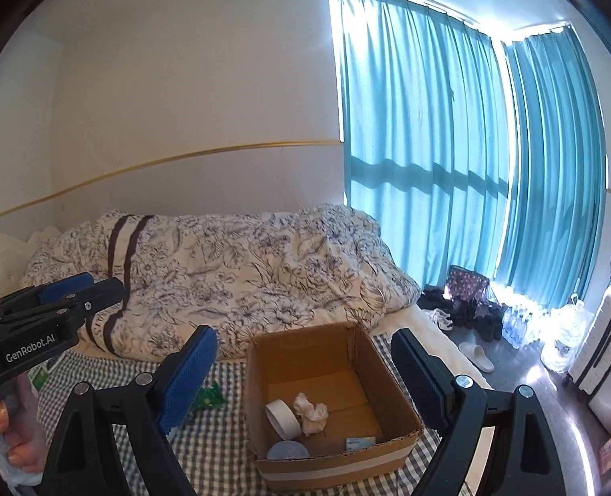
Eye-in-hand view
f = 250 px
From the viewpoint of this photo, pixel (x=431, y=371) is 8 centimetres away.
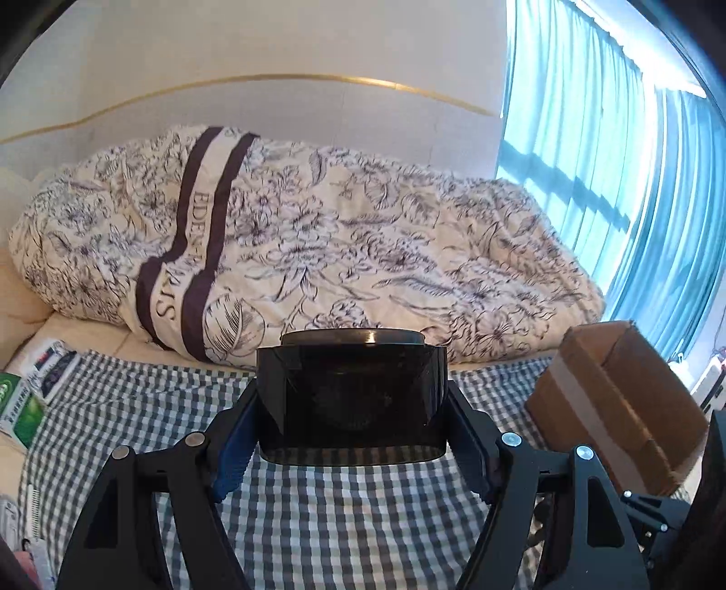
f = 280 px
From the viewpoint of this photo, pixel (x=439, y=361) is 10 centimetres away.
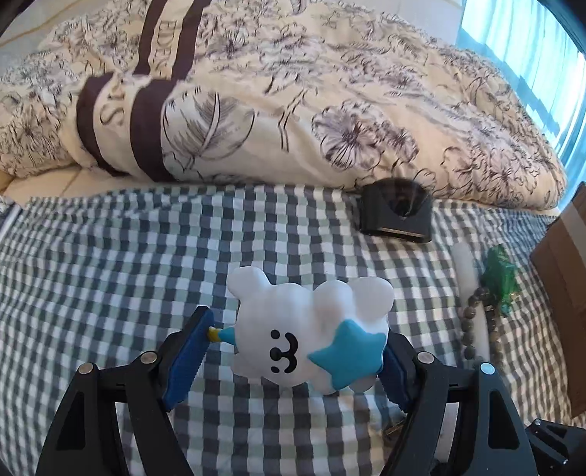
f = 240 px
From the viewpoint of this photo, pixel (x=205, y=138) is 19 centimetres away.
